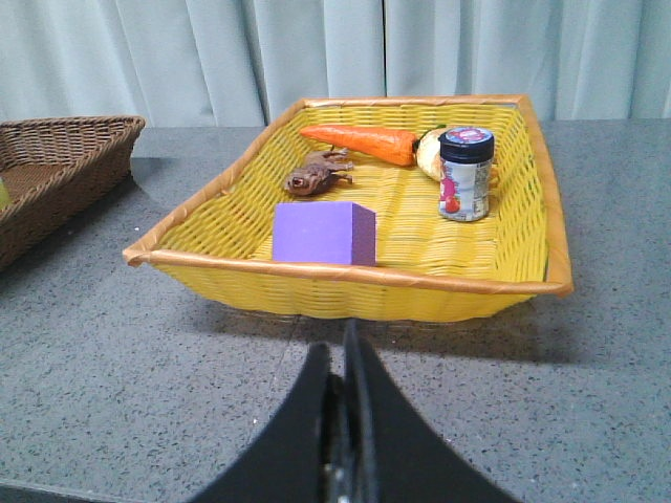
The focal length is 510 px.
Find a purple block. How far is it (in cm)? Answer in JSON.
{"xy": [324, 234], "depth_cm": 34.7}
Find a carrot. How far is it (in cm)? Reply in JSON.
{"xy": [356, 144], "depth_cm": 60.6}
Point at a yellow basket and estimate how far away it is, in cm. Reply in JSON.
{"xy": [316, 284], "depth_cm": 33.3}
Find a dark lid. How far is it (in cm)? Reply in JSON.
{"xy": [467, 150], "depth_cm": 45.1}
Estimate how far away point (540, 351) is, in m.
0.349
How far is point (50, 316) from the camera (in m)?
0.430
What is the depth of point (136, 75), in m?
0.835
